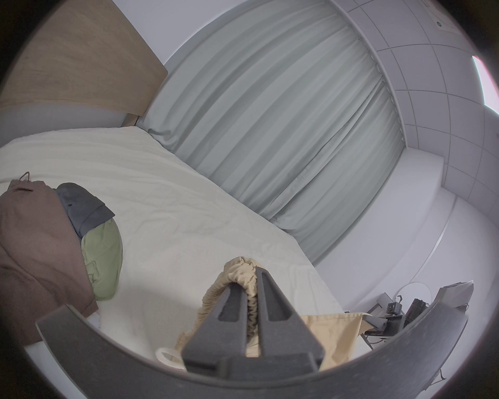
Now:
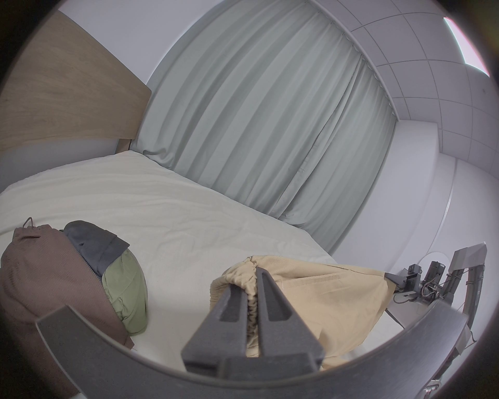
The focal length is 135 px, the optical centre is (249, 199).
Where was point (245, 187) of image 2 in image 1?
[242, 183]
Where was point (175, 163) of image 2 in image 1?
[177, 147]
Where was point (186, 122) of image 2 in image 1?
[196, 109]
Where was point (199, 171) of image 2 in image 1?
[200, 159]
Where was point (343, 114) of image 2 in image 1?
[352, 131]
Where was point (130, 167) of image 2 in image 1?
[132, 143]
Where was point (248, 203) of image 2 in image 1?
[242, 199]
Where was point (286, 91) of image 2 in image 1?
[300, 97]
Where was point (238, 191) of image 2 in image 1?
[235, 186]
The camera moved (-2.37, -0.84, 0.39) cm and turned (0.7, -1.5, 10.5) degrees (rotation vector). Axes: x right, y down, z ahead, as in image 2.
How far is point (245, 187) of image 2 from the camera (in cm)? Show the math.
Match in image 1: (242, 183)
Lens distortion: small
Without the rotation = (242, 183) rotated by (-0.7, 1.5, -10.5) degrees = (243, 186)
Disparity in x = 243 − 245 = -2 px, too small to triangulate
Depth by eye ≈ 121.0 cm
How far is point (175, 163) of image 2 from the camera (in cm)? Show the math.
Match in image 1: (177, 147)
Lens distortion: too large to triangulate
Depth by eye ≈ 96.6 cm
